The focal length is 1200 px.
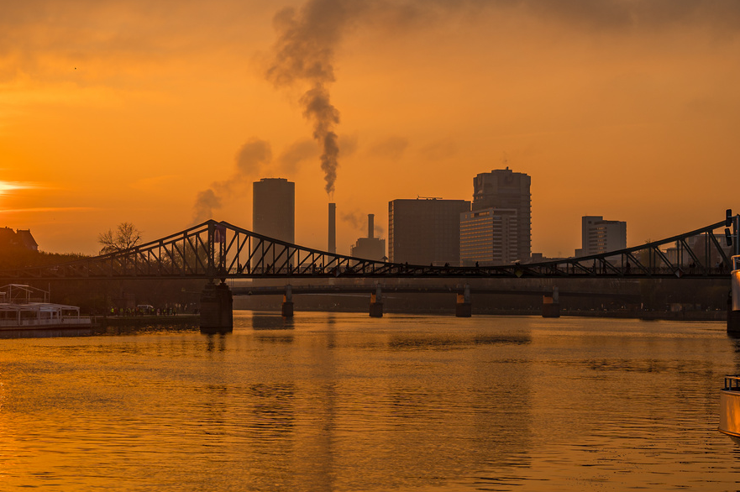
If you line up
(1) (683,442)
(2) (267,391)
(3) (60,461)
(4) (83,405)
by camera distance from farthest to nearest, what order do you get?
(2) (267,391) → (4) (83,405) → (1) (683,442) → (3) (60,461)

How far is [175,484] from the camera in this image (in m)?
36.5

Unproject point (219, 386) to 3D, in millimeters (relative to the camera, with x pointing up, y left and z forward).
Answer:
(-9164, 9815, 78474)

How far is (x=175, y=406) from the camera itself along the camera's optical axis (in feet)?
206

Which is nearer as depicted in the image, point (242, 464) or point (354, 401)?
point (242, 464)

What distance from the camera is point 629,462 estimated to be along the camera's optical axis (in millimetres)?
42304

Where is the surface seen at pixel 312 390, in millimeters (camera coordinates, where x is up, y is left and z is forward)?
(-9130, 3630, 76292)

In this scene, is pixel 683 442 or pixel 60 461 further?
pixel 683 442

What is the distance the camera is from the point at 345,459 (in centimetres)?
4283

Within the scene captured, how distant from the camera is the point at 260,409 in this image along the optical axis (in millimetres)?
62940

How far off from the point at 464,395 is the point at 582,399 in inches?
289

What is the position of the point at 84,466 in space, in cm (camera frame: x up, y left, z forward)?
(-733, 950, 3992)

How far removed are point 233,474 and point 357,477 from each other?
400 centimetres

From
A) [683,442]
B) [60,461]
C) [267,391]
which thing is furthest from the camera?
[267,391]

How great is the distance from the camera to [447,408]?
210ft

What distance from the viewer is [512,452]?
149 ft

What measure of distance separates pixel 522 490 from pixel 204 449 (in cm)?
1405

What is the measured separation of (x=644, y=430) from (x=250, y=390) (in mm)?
30071

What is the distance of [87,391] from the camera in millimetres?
71507

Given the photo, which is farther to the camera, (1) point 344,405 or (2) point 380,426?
(1) point 344,405

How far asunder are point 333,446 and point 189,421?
11018 millimetres

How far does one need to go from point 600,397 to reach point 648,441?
22544 millimetres

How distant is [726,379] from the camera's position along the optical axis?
126 ft
